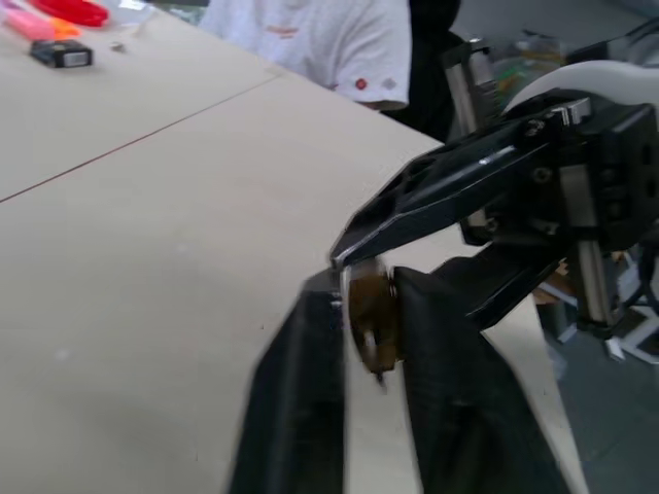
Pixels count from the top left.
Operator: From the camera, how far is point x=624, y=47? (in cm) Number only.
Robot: 13
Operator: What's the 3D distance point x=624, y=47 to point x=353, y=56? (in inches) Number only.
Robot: 28
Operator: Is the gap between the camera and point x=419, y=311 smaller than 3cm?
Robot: no
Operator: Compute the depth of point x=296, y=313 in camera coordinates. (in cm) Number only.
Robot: 8
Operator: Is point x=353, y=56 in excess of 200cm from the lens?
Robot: no
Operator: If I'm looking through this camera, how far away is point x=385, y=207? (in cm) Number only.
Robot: 10
